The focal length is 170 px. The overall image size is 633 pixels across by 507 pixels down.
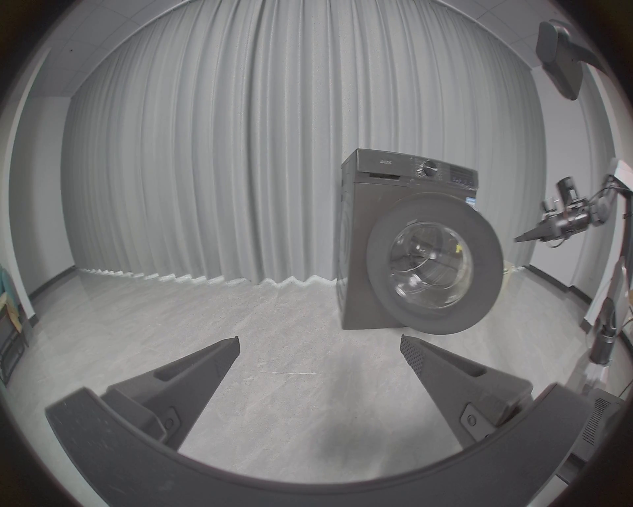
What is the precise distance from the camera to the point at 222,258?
119.7 cm

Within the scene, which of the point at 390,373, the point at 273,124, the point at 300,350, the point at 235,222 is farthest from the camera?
the point at 235,222

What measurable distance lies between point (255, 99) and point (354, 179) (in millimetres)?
927

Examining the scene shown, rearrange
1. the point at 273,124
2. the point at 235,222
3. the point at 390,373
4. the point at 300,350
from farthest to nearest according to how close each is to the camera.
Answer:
the point at 235,222
the point at 273,124
the point at 300,350
the point at 390,373

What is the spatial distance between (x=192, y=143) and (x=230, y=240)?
0.748 m

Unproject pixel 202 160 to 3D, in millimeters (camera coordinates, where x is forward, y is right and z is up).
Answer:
(954, -767, 628)

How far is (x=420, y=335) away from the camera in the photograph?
0.767 m

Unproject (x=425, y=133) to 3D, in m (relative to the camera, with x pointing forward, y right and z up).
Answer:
(0.934, 0.793, 0.848)

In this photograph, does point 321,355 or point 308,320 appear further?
point 308,320

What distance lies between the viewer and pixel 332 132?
0.923 m

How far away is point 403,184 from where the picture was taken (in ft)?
1.884

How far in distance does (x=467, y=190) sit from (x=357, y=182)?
50.9 centimetres

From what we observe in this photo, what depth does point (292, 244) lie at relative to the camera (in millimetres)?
1226

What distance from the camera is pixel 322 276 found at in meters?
1.315

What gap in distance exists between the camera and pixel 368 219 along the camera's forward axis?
63.4cm

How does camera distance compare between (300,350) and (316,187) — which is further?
(316,187)

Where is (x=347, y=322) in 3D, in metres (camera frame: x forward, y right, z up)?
(0.814, 0.164, -0.349)

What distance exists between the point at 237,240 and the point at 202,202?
1.228 ft

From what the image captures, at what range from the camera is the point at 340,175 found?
1014 mm

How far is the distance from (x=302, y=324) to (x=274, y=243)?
58.0 cm

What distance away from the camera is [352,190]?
0.613m

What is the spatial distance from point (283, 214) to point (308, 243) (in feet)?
0.893

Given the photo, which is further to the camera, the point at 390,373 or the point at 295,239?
the point at 295,239
